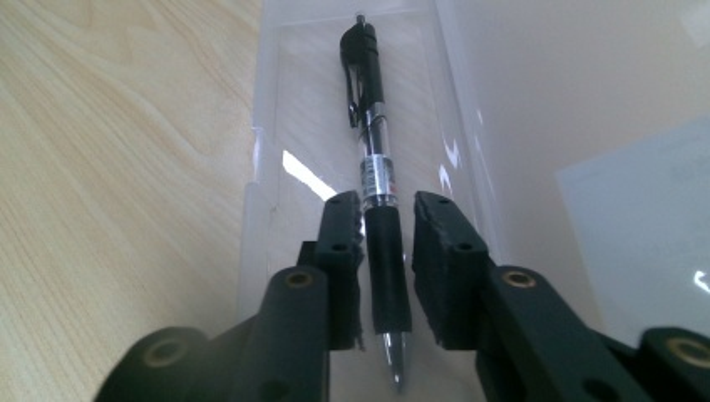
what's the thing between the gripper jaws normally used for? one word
Writing
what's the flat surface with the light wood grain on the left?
It looks like a wooden tabletop.
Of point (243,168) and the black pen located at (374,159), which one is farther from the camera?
point (243,168)
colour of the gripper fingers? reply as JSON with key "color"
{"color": "black"}
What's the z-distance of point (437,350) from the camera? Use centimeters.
11.1 cm
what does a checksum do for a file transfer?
It lets you check that the data wasn't corrupted along the way.
